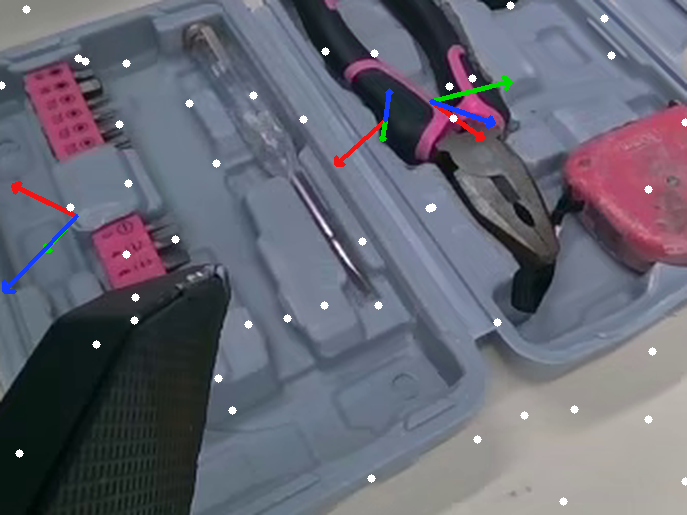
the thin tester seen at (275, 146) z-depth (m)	0.284
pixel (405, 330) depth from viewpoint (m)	0.246
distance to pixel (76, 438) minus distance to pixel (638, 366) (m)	-0.181
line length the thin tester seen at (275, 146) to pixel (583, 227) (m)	0.110
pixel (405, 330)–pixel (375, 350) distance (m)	0.011
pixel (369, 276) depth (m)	0.255
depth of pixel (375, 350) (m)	0.245
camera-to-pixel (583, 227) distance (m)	0.265
